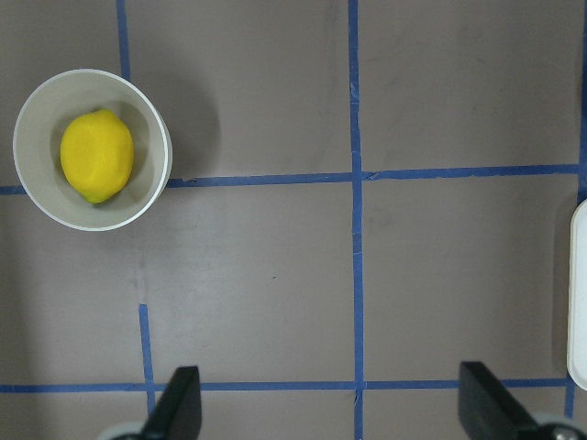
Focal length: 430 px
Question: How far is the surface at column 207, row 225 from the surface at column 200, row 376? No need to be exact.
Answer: 18 cm

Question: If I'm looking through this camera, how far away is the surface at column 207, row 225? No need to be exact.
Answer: 47 cm

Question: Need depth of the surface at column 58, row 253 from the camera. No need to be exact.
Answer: 49 cm

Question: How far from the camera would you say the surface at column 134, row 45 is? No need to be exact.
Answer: 45 cm

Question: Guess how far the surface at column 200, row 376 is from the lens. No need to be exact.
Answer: 50 cm

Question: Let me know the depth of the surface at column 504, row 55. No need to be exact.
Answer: 44 cm

